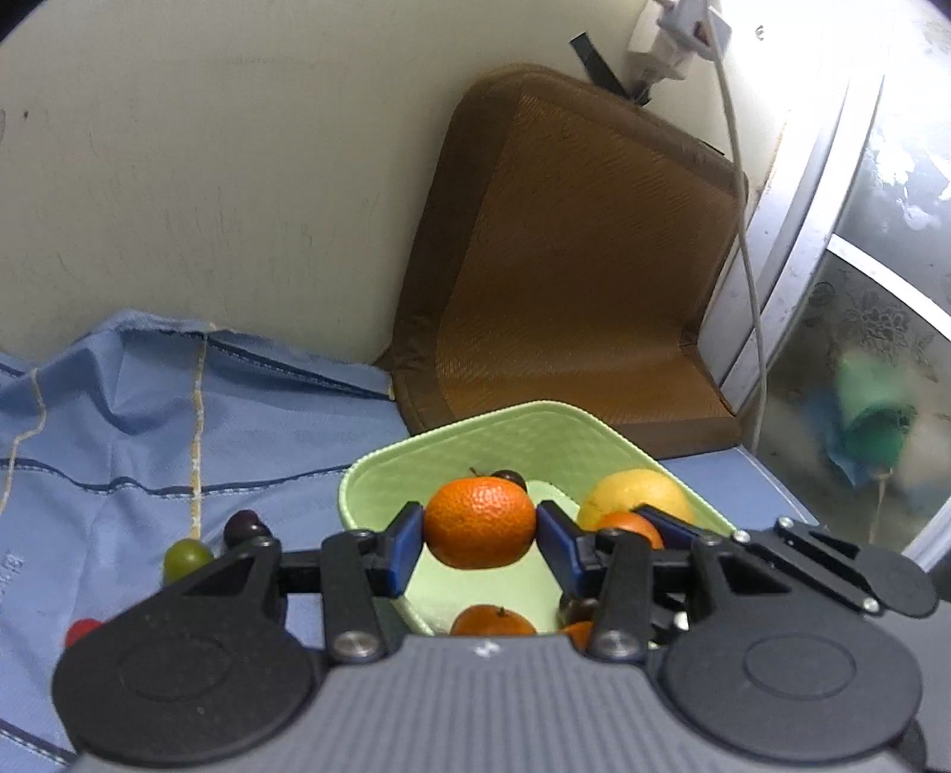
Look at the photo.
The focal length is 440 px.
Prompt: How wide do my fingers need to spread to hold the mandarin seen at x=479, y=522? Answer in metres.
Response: About 0.035 m across.

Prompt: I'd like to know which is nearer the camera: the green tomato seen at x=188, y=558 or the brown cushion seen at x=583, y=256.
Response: That would be the green tomato.

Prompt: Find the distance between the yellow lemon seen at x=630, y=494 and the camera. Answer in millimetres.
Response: 201 mm.

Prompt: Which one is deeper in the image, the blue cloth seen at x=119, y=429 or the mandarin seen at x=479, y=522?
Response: Farther: the blue cloth

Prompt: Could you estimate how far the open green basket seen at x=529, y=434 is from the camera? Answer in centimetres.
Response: Around 26.8 cm.

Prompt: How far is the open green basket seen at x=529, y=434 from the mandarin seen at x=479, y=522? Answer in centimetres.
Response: It comes to 14.0 cm.

